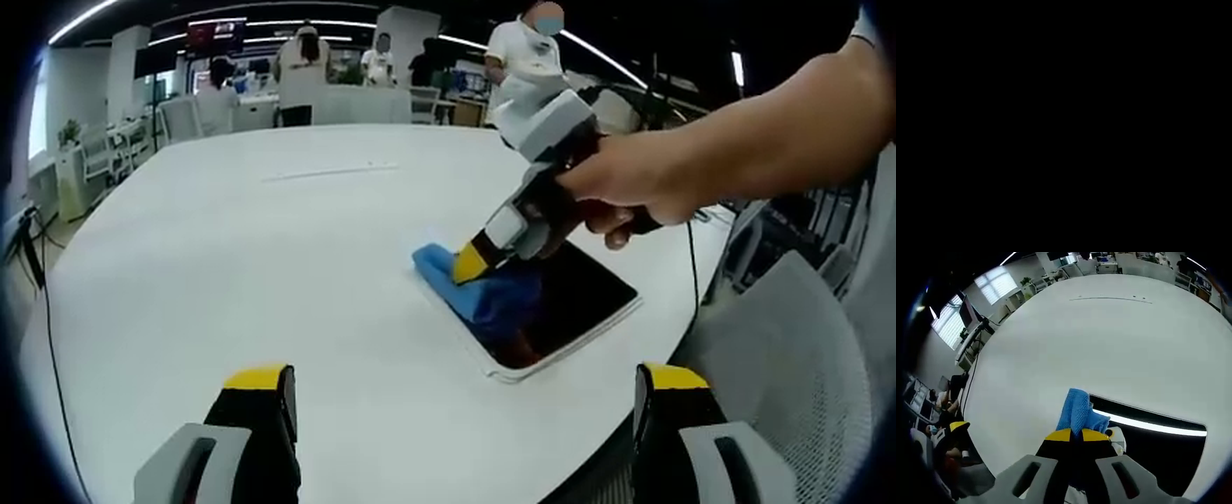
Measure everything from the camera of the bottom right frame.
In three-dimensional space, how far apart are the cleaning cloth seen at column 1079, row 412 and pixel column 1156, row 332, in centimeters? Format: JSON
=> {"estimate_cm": 22.6}
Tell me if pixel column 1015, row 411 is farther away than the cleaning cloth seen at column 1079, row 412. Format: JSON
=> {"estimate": true}
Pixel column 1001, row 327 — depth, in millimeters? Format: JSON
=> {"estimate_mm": 473}
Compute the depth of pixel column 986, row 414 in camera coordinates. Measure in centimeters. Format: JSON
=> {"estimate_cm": 20.4}
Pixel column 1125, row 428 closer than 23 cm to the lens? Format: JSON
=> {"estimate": true}
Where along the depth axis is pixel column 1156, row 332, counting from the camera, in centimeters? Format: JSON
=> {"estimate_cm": 16.4}
